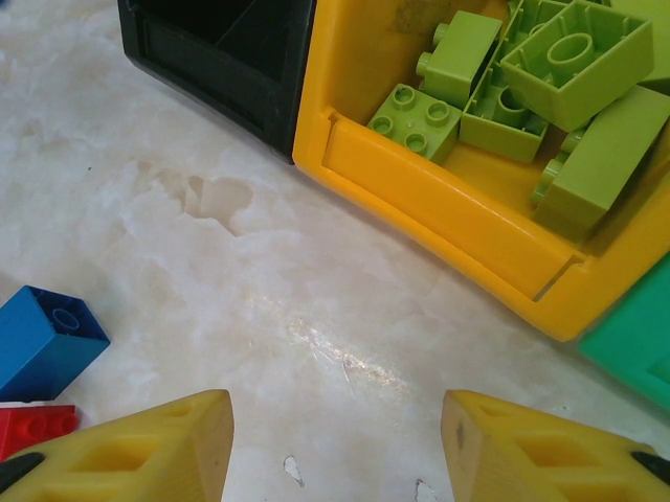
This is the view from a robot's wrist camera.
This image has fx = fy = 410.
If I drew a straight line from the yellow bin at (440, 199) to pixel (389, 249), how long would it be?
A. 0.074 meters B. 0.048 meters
B. 0.048 meters
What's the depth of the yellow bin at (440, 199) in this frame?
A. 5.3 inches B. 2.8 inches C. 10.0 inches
A. 5.3 inches
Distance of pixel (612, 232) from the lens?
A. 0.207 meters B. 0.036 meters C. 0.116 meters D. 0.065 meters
C. 0.116 meters
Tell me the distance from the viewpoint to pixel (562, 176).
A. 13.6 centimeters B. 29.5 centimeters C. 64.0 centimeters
A. 13.6 centimeters
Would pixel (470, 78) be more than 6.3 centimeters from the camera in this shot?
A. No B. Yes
B. Yes
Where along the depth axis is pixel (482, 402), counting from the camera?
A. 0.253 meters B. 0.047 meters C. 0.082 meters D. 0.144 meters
C. 0.082 meters
